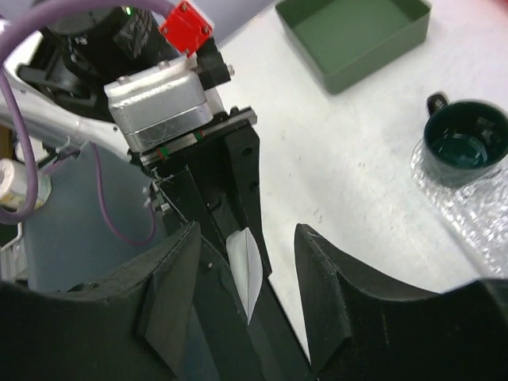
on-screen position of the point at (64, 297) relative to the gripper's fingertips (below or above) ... Below.
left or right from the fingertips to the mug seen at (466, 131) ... Right.
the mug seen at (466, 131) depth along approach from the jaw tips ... 9.6 in.
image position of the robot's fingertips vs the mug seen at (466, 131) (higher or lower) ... Lower.
